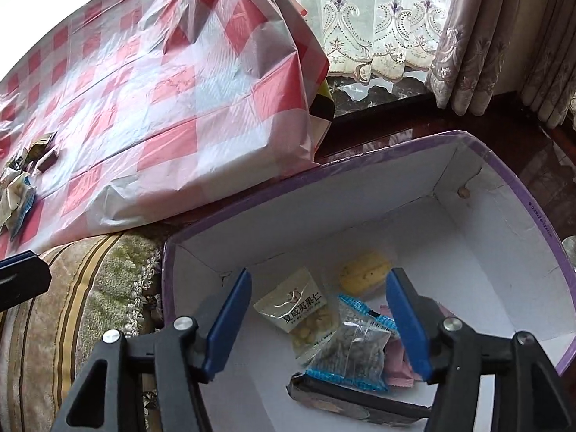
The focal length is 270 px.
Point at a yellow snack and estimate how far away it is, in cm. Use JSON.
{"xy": [365, 274], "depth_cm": 26.6}
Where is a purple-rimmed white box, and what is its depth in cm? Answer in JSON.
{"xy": [531, 211], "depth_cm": 19.2}
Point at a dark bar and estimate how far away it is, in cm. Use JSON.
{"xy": [358, 399], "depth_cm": 18.3}
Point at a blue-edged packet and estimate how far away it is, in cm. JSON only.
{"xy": [354, 354], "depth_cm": 20.8}
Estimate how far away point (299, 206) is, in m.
0.237
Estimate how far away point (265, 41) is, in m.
0.214
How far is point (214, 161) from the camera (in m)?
0.184
